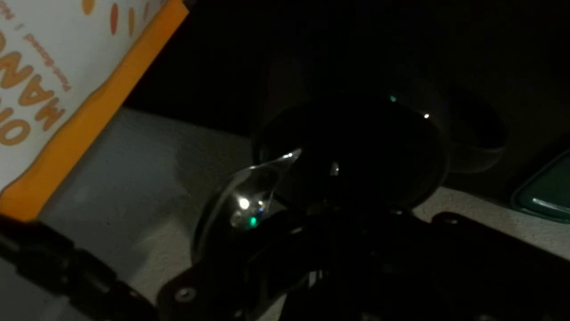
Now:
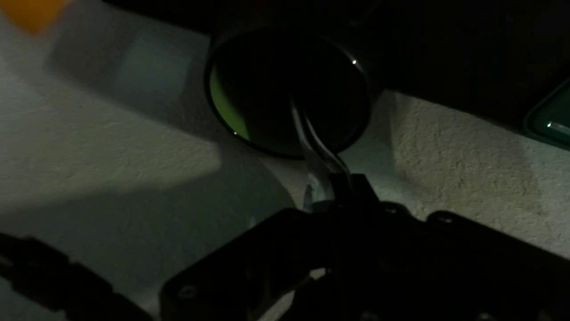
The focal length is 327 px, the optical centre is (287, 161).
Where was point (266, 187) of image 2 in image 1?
hidden
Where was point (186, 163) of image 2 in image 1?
hidden
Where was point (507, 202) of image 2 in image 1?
hidden
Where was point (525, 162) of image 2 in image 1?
[519, 236]
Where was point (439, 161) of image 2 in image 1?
hidden
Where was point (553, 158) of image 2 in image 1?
[539, 229]
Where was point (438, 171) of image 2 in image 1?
hidden
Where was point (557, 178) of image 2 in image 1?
[548, 249]
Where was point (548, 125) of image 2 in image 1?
[532, 200]
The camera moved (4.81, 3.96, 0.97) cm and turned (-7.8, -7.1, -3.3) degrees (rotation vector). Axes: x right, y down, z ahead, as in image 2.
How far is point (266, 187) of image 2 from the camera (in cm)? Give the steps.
Match in image 1: hidden, so can't triangulate
Depth by eye ≈ 20.2 cm
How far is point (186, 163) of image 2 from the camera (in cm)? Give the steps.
Match in image 1: hidden, so can't triangulate
Depth by eye ≈ 20.1 cm
